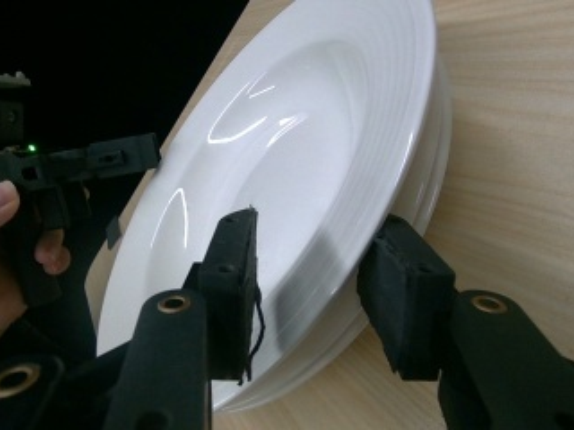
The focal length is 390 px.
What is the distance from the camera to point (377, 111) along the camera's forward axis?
11.3 centimetres

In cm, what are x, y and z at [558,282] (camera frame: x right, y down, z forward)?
(8.2, 2.0, 12.0)

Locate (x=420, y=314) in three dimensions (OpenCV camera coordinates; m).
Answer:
(0.024, 0.018, 0.071)

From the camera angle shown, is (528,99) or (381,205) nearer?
(381,205)

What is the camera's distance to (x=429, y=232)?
0.16 m

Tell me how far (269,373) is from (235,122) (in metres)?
0.18

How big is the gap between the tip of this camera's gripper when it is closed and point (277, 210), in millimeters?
93

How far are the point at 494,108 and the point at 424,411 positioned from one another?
0.12 meters

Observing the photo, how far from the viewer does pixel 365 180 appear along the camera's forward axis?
0.318 feet

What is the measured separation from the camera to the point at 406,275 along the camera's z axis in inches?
2.80

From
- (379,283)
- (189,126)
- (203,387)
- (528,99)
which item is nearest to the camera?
(203,387)

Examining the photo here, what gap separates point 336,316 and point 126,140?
0.688ft

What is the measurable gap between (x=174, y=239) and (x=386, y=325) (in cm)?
19.8

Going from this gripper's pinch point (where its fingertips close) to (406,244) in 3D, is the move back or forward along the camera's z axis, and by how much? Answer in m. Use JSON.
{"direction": "back", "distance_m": 0.033}

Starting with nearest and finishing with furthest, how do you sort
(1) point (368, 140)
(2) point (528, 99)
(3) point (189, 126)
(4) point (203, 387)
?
(4) point (203, 387), (1) point (368, 140), (2) point (528, 99), (3) point (189, 126)

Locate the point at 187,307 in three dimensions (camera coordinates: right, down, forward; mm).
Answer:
(-18, 16, 68)

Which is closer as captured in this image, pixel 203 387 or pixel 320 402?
pixel 203 387

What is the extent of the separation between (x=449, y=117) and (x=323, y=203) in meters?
0.07

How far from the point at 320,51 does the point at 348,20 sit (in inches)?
0.99

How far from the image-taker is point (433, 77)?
0.303ft

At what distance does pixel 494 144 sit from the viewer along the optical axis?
0.505ft

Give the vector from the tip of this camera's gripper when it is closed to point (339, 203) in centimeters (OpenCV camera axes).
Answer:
(0.8, -0.9, -0.9)

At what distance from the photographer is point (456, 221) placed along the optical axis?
0.497 ft

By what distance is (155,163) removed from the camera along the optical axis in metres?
0.26

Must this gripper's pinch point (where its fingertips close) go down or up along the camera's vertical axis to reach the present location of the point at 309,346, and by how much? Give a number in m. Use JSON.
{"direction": "down", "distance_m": 0.027}

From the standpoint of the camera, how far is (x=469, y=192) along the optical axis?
15.3 centimetres

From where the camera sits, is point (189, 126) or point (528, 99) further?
point (189, 126)
